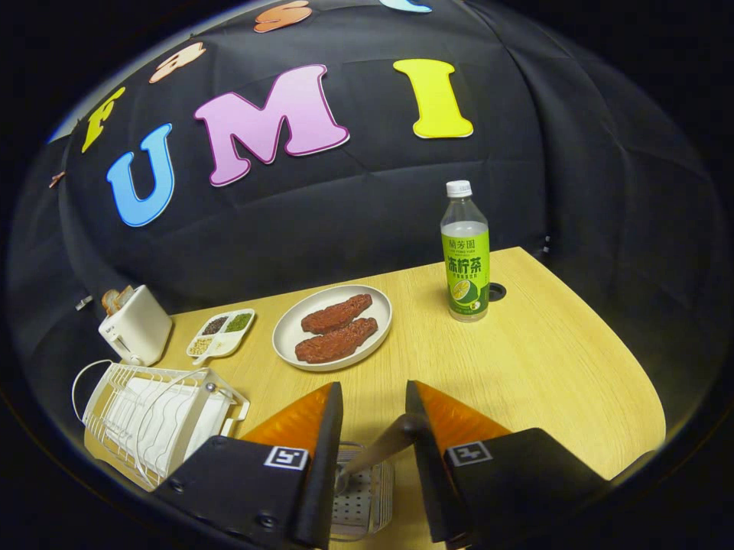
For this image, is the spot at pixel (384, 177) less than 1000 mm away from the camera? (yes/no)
Yes.
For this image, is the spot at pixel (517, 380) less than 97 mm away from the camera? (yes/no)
No.
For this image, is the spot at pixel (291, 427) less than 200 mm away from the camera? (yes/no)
Yes.
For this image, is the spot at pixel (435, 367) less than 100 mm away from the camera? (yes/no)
No.
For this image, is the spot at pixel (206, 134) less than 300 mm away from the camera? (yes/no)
No.
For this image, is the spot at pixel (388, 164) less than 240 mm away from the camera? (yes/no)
No.
